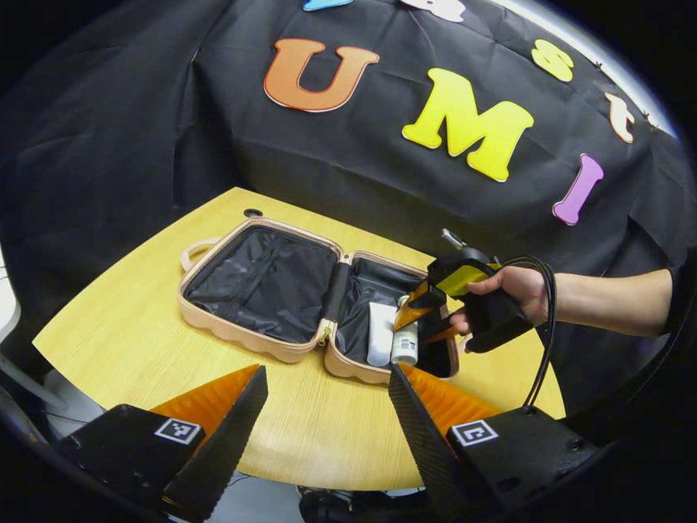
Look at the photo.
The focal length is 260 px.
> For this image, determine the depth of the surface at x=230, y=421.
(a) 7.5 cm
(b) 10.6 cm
(a) 7.5 cm
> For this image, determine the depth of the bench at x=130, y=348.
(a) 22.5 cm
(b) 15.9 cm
(a) 22.5 cm
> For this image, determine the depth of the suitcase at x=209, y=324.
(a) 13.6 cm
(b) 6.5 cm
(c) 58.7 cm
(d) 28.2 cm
(d) 28.2 cm
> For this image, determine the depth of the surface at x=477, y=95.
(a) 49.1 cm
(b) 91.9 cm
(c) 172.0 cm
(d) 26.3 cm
(a) 49.1 cm
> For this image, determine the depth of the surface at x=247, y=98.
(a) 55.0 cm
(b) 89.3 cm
(a) 55.0 cm
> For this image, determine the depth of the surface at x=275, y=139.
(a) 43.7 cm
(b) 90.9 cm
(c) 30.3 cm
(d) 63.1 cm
(d) 63.1 cm
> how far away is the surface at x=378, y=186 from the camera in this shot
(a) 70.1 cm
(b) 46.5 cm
(a) 70.1 cm
